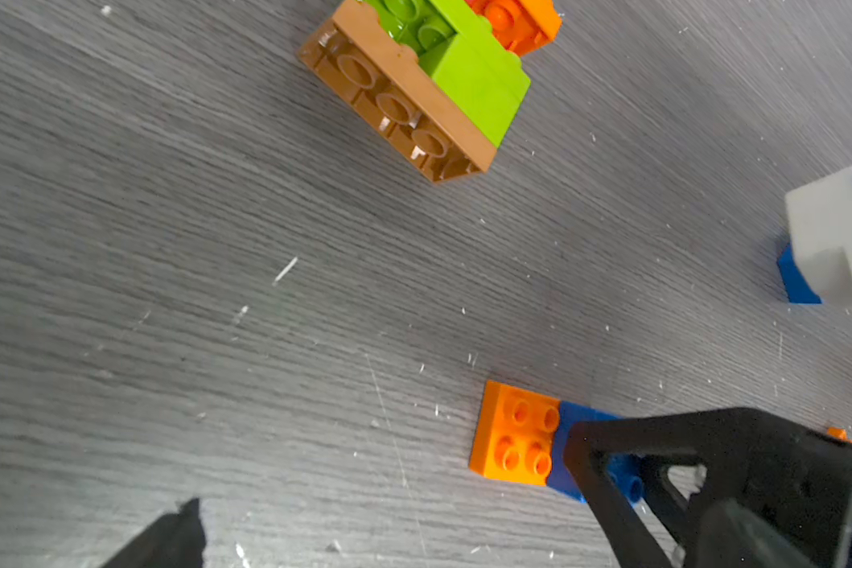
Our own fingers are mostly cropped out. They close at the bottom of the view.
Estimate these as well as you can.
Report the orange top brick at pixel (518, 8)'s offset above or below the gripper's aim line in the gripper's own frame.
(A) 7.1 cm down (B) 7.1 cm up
(B)
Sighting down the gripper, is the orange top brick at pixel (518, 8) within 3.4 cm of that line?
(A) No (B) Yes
(A)
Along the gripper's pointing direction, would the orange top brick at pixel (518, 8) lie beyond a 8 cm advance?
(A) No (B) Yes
(B)
